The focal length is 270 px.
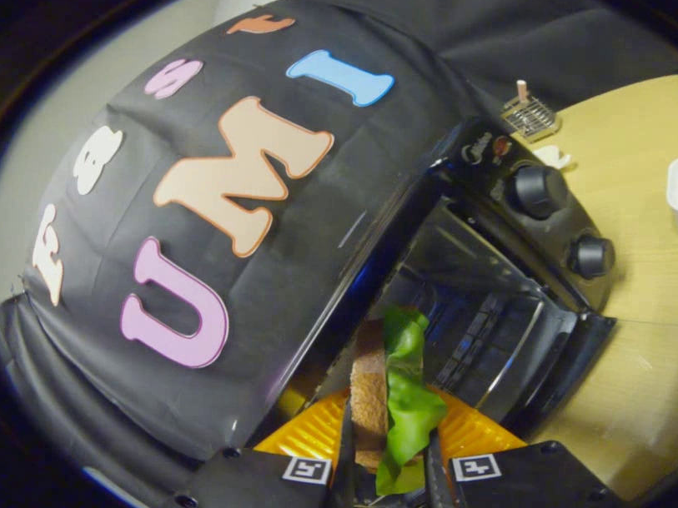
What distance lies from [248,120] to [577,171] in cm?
70.2

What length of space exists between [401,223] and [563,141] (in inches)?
18.60

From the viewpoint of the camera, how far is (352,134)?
608 mm

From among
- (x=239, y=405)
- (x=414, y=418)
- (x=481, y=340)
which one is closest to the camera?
(x=414, y=418)

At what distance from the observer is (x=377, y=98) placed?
0.62m

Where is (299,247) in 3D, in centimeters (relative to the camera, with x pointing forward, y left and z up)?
(59.1, 8.6, 1.6)

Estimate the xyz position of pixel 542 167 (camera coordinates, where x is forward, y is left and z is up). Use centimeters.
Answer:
(10.9, -10.4, 5.7)

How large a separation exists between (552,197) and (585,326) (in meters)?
0.12

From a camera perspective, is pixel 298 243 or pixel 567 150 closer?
pixel 567 150

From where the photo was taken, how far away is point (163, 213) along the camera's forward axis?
1.843ft

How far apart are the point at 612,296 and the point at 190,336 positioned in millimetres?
758

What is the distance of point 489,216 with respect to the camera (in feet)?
0.41

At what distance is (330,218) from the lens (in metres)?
0.60

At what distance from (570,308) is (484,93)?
38.02 inches

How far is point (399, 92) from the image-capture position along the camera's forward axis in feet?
2.05

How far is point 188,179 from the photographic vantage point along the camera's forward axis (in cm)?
56.7

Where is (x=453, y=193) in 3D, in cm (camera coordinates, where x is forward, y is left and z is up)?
(12.3, -5.5, 3.5)

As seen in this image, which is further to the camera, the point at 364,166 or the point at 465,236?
the point at 364,166

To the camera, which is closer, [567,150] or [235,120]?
[567,150]

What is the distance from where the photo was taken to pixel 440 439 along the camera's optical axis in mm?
69

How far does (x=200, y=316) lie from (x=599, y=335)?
69.1cm

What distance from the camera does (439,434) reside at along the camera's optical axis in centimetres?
7.3

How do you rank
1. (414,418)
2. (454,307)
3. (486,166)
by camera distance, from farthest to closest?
(454,307)
(486,166)
(414,418)
